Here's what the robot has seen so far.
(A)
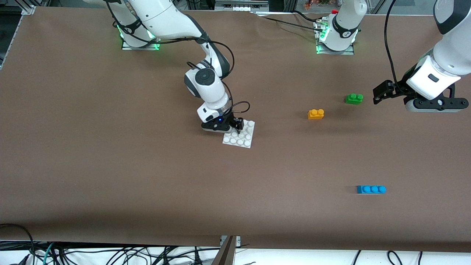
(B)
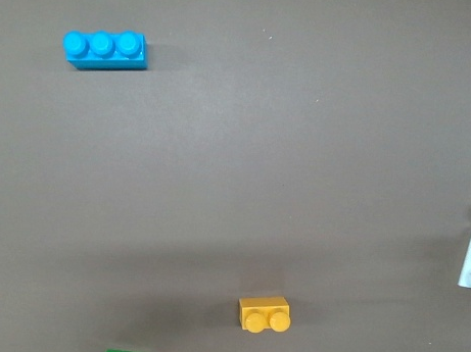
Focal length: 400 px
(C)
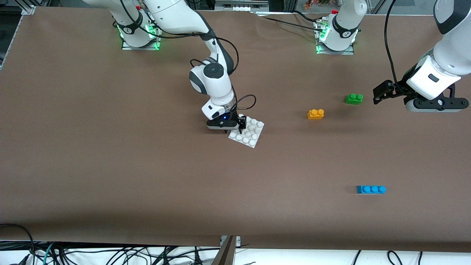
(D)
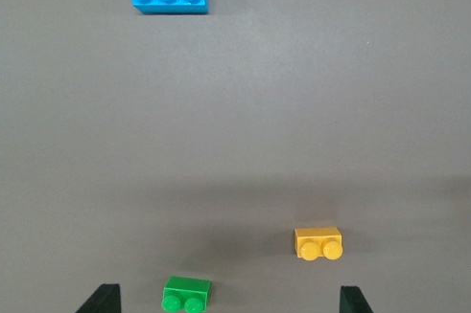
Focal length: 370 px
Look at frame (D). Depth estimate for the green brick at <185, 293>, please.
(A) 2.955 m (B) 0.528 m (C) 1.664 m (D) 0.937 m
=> B
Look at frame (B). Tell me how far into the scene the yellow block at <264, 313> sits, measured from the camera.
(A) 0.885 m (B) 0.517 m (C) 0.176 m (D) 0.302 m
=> B
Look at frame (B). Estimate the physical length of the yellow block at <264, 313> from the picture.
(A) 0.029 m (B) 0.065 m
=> B
